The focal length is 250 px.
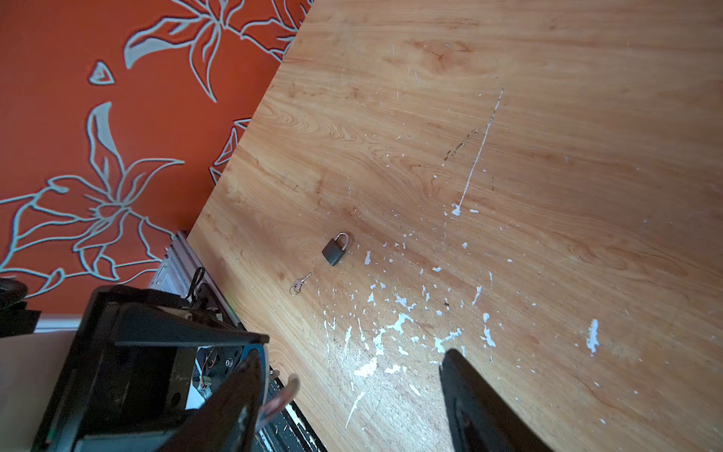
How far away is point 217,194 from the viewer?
0.642 metres

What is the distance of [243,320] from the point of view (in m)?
0.480

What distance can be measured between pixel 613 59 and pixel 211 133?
762mm

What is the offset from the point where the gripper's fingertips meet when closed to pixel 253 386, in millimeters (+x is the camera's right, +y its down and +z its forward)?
(-32, 2, -10)

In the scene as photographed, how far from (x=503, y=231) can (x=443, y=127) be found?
0.546 ft

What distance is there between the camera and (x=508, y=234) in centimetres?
29.9

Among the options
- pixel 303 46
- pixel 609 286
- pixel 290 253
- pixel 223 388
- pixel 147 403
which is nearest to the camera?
pixel 223 388

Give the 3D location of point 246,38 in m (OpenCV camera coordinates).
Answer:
(-0.263, -0.417, 0.627)

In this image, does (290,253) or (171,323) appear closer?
(171,323)

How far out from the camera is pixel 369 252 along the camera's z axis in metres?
0.384

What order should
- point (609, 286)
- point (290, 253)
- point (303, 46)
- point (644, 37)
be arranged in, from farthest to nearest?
1. point (303, 46)
2. point (290, 253)
3. point (644, 37)
4. point (609, 286)

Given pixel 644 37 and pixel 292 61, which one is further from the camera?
pixel 292 61

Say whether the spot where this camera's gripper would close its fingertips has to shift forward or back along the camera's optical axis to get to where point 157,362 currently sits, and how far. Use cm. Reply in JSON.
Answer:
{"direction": "forward", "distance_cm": 7.5}

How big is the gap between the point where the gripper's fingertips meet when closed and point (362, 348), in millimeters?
283

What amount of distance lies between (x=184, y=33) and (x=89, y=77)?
0.638 feet

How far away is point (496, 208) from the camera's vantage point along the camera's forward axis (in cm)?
31.4

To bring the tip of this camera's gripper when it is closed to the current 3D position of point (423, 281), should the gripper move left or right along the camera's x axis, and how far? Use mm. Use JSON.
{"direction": "right", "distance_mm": 94}

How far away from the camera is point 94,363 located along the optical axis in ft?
0.445

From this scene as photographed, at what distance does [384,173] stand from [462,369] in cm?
34.9

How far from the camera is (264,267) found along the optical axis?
0.488m

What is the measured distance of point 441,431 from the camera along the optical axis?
282 mm

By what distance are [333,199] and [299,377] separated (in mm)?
271

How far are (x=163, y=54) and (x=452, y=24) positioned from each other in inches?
22.59

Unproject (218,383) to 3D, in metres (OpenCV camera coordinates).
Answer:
(-0.245, 0.281, 0.462)

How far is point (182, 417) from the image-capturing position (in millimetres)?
159

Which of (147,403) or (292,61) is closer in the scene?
(147,403)

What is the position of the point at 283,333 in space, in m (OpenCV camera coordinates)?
(-0.116, 0.181, 0.424)
